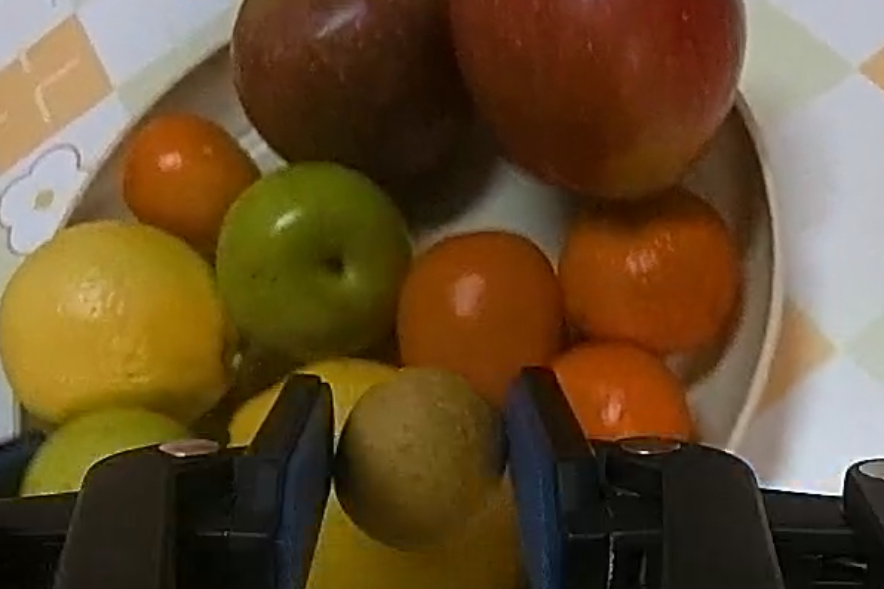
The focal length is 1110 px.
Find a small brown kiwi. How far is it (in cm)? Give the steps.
Position in the image: (420, 457)
Endpoints: (352, 519), (477, 394)
Size in the image = √((477 - 352)² + (519 - 394)²) = 177 px
Actual size ≈ 2.3 cm
Distance from the camera = focal length × actual size / size in the image = 1110 × 2.3 / 177 = 14.4 cm
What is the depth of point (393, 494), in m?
0.132
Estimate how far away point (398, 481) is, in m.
0.132
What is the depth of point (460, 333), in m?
0.226
